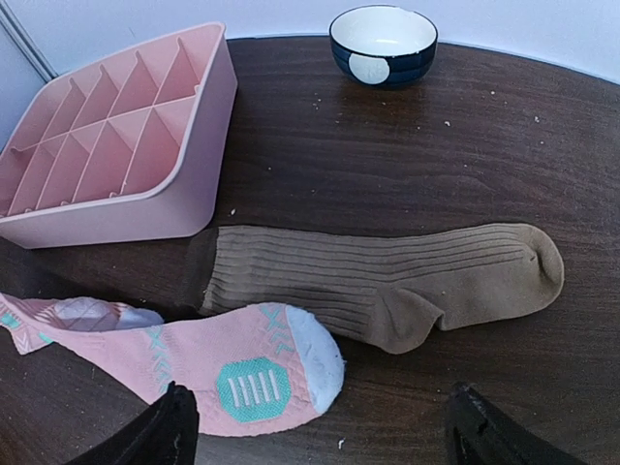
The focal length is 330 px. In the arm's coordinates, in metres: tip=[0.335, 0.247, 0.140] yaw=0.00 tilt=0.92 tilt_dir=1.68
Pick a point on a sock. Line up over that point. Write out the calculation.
Sock: at (378, 291)
Where the gripper would land: (346, 399)
Offset right in the picture ≈ 0.026 m
Offset up in the picture ≈ 0.076 m
Picture right, in the arm's axes = (cos(yaw), sin(yaw)) = (cos(0.00), sin(0.00)) = (1.000, 0.000)
Picture up, in the arm's axes = (-sin(yaw), cos(yaw)) = (0.000, 1.000)
Move = offset right · picture right + offset up · picture up = 0.026 · (1.000, 0.000) + 0.076 · (0.000, 1.000) = (0.026, 0.076) m
New position = tip + move = (0.335, 0.247) + (0.026, 0.076) = (0.361, 0.323) m
Length of the move = √(0.026² + 0.076²) = 0.080 m
Lined up already (within 0.02 m)? 0.080 ≥ 0.02, so no
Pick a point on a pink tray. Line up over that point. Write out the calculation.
Pink tray: at (110, 159)
Where the gripper would land: (346, 399)
Offset right in the picture ≈ -0.214 m
Offset up in the picture ≈ 0.199 m
Picture right, in the arm's axes = (cos(yaw), sin(yaw)) = (cos(0.00), sin(0.00)) = (1.000, 0.000)
Picture up, in the arm's axes = (-sin(yaw), cos(yaw)) = (0.000, 1.000)
Move = offset right · picture right + offset up · picture up = -0.214 · (1.000, 0.000) + 0.199 · (0.000, 1.000) = (-0.214, 0.199) m
New position = tip + move = (0.335, 0.247) + (-0.214, 0.199) = (0.121, 0.446) m
Length of the move = √((-0.214)² + 0.199²) = 0.292 m
Lined up already (within 0.02 m)? 0.292 ≥ 0.02, so no
